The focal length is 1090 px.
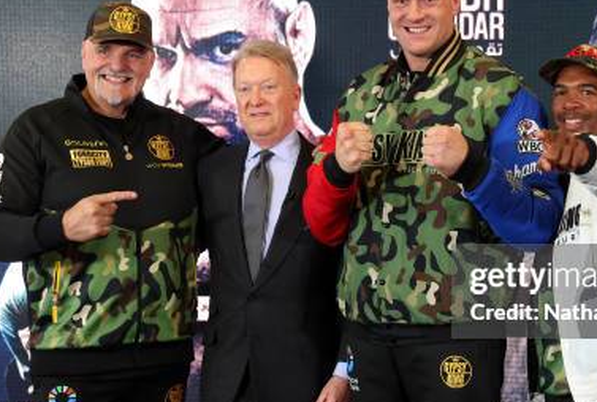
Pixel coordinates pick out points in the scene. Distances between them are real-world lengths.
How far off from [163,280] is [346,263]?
48cm

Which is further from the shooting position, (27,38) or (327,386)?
(27,38)

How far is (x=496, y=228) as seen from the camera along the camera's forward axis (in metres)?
2.27

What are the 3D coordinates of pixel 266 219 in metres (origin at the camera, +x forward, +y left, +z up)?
(2.66, 0.08, -0.04)

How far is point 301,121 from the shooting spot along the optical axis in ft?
11.7

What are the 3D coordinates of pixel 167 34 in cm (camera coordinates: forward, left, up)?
(362, 43, 55)

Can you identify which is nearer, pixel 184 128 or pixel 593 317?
pixel 593 317

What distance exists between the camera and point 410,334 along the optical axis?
2368mm

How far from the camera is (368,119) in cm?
249

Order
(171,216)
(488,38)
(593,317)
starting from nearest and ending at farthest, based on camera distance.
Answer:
(593,317) < (171,216) < (488,38)

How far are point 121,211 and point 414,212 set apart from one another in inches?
28.8

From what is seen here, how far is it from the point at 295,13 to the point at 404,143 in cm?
129

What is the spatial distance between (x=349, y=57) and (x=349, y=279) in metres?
1.28

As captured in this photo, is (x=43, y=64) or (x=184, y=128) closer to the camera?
(x=184, y=128)

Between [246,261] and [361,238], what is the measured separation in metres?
0.34

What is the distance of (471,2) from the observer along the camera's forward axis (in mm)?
3478

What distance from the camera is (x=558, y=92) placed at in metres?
2.38

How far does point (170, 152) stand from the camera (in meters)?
2.77

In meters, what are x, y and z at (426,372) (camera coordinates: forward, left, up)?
(2.35, -0.28, -0.37)

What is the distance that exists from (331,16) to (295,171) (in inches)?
41.2

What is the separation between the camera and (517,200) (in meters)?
2.25

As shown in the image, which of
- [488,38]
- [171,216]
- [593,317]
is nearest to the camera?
[593,317]

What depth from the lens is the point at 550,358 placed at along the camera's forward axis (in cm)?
230
